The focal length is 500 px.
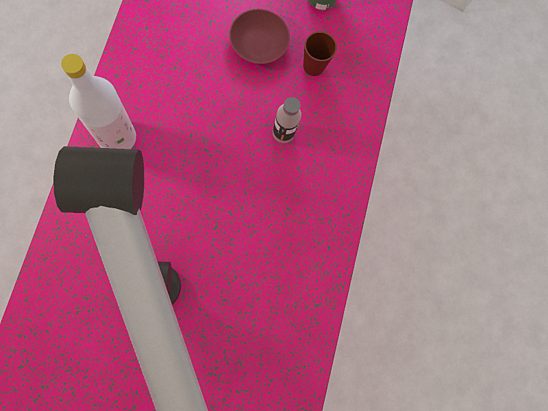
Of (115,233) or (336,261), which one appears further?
(336,261)

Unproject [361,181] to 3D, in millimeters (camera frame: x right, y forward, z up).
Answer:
(180, 1037, 49)

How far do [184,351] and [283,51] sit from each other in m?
0.711

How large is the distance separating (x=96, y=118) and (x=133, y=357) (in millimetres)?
435

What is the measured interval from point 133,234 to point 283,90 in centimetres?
63.8

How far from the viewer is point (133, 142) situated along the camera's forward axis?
999 millimetres

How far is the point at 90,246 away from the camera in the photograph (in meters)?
0.959

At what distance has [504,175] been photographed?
5.895 feet

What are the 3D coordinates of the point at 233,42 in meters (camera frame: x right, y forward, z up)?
(-0.084, 1.055, 0.340)

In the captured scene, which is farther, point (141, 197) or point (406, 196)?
point (406, 196)

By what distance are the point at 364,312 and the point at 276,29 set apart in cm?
96.5

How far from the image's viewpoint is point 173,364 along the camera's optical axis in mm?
532

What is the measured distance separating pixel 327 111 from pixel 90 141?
1.602ft

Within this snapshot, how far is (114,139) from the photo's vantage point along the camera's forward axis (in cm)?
92.3

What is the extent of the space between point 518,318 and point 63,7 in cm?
190.0

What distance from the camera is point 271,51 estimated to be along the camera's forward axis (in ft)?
3.535

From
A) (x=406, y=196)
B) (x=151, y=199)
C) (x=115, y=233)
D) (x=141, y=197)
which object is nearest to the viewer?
(x=115, y=233)

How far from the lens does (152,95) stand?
3.398ft

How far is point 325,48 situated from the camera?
3.431 feet

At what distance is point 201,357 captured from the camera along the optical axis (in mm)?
935

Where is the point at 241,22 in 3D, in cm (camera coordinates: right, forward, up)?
(-6.9, 107.0, 38.8)

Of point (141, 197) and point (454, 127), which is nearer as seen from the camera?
point (141, 197)

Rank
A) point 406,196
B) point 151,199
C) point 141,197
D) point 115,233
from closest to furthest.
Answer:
point 115,233 < point 141,197 < point 151,199 < point 406,196
